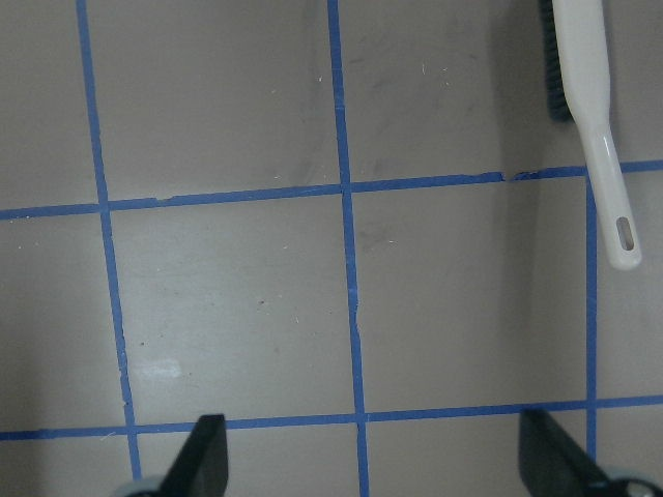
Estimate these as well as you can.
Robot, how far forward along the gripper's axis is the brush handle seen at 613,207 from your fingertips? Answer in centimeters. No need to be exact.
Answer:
24
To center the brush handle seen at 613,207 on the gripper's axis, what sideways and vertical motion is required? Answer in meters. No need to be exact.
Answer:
right by 0.21 / up by 0.07
